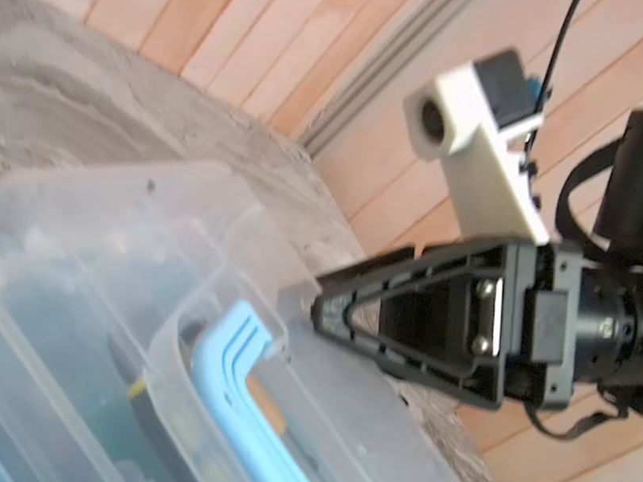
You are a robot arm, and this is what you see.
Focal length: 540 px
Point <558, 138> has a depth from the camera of 75.7 centimetres.
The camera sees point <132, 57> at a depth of 56.3 centimetres.
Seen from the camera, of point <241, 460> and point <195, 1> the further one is point <195, 1>.
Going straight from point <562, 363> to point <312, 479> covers 12.0 centimetres.
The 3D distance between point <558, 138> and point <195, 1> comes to 48.1 centimetres.
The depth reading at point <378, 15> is 81.2 centimetres.
